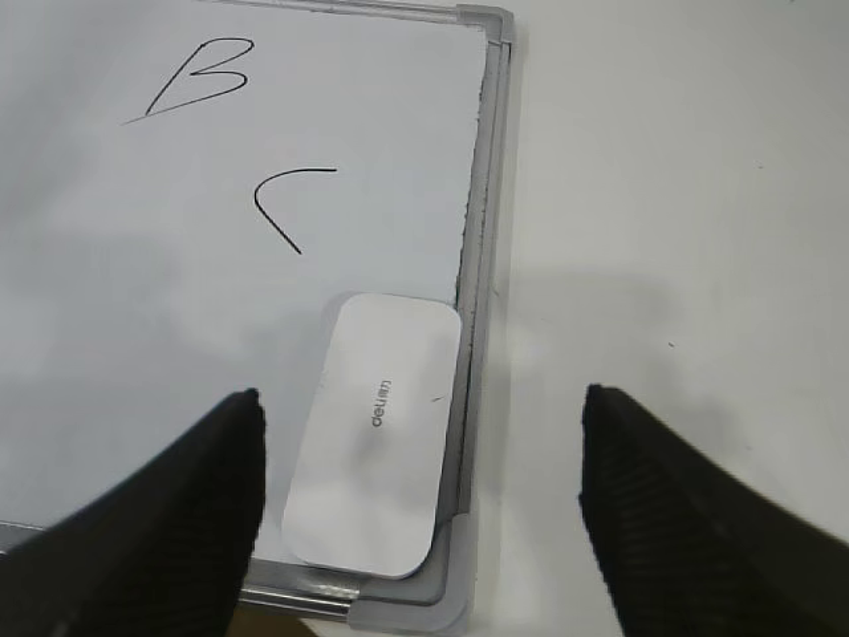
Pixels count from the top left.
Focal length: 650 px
what is distance of the eraser to the camera
Answer in a sentence. -> I'd say 28.1 cm.
Is the eraser's width bigger than 2 cm? Yes or no? -> yes
Estimate depth: the blackboard. Answer in a sentence. -> The blackboard sits about 37.4 cm away.
